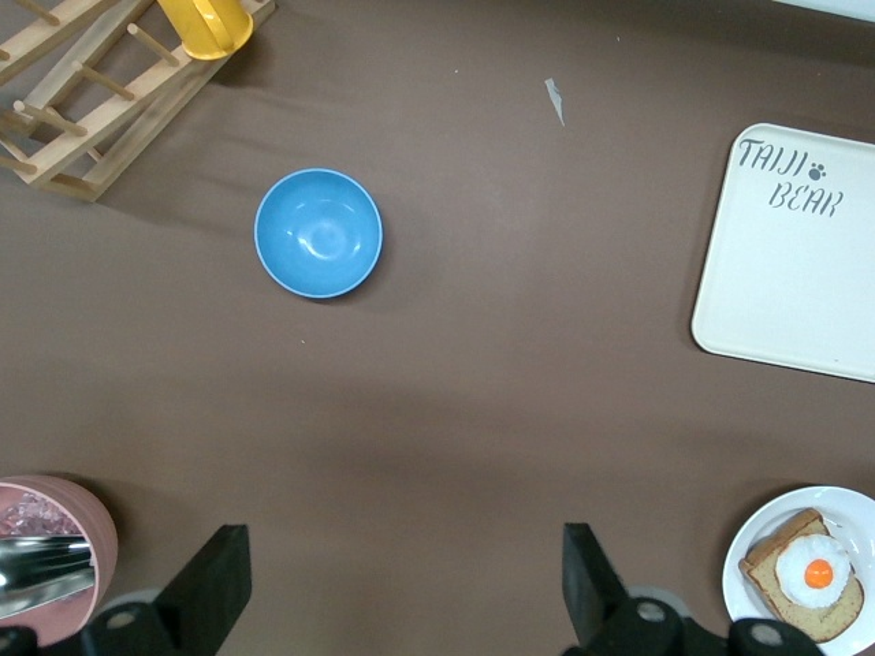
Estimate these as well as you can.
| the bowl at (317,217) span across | 0.134 metres |
